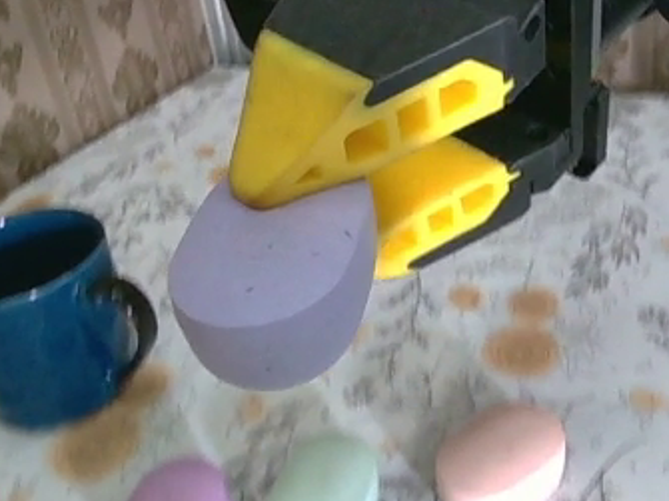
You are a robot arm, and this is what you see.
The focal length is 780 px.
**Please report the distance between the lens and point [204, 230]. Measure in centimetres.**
17.1 cm

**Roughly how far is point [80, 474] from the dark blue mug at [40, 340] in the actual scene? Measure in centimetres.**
6.7 cm

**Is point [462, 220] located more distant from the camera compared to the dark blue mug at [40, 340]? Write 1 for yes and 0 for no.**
0

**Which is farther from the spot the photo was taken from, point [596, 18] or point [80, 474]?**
point [80, 474]

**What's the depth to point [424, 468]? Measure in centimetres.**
35.8 cm

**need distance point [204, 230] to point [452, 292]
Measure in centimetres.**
30.6 cm

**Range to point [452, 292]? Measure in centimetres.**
46.0 cm

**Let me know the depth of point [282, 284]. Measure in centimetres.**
15.8 cm

